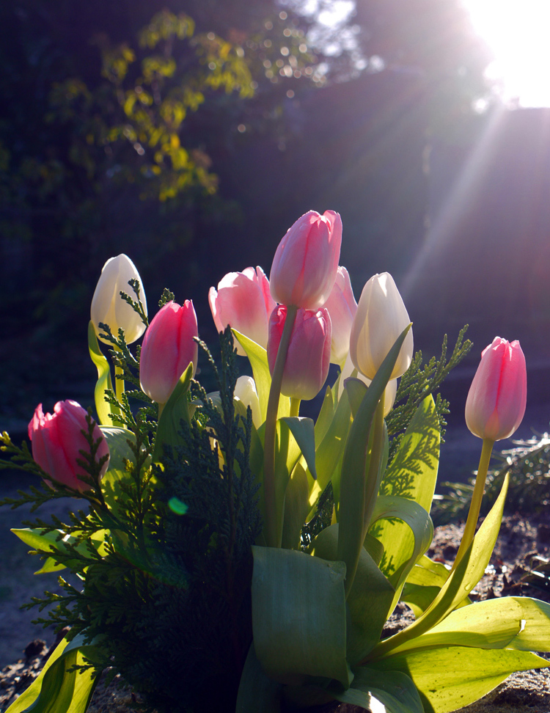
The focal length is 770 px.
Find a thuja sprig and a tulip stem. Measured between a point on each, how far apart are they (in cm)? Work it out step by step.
Thuja sprig: at (424, 387), depth ~ 48.7 cm
Tulip stem: at (270, 436), depth ~ 39.5 cm
Offset in the image plane ~ 10.0 cm
Depth offset = 48.7 - 39.5 = 9.2 cm
Straight-line distance = sqrt(offset in the image plane**2 + depth offset**2) = sqrt(10.0**2 + 9.2**2) = 13.6 cm
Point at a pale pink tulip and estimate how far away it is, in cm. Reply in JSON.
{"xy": [380, 328], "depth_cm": 39.6}
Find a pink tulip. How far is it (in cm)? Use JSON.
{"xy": [168, 350], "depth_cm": 40.3}
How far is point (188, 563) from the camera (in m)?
0.41
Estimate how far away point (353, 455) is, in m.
0.38
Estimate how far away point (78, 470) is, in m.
0.38
